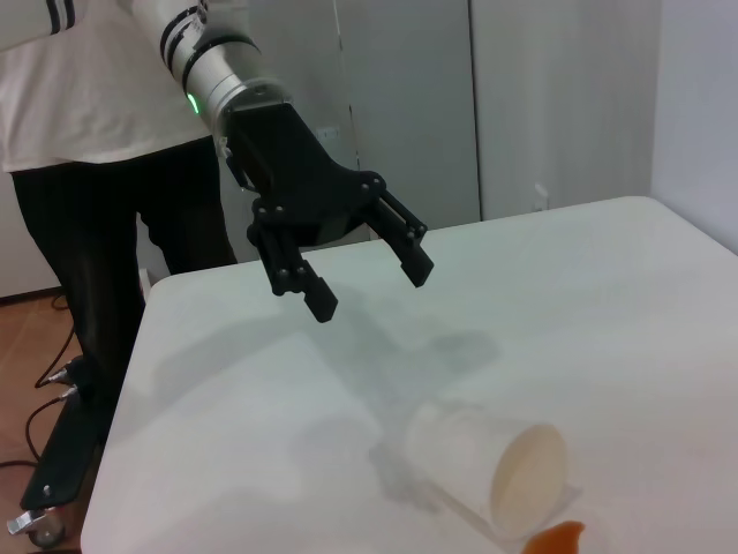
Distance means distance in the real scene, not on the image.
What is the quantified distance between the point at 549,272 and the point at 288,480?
0.37 metres

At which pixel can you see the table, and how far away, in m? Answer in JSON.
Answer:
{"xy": [623, 300], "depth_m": 0.682}

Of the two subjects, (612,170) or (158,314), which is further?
(612,170)

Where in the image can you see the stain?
(556, 538)

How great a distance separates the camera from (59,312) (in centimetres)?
249.6

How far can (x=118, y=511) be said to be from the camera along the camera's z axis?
1.650 ft

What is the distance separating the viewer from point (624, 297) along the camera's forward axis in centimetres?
68.8

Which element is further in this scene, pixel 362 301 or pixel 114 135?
pixel 114 135

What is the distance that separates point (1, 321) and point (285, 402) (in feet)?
7.44

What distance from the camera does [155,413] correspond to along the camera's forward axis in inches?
23.58

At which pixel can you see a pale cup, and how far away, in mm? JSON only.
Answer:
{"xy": [490, 463], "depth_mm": 506}

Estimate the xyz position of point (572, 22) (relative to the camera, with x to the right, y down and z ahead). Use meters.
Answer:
(0.353, -0.463, 1.273)

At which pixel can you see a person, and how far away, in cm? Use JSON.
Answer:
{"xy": [105, 128], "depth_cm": 121.0}

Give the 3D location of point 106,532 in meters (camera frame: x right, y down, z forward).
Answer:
(-0.187, 0.175, 0.487)

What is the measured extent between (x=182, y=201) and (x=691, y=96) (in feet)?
3.37

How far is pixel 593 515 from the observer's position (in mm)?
458

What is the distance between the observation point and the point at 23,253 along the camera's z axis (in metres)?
2.52

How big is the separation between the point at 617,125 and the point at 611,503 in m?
0.83

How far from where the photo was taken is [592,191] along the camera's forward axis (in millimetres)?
1326

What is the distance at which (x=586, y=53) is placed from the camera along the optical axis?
4.038 ft
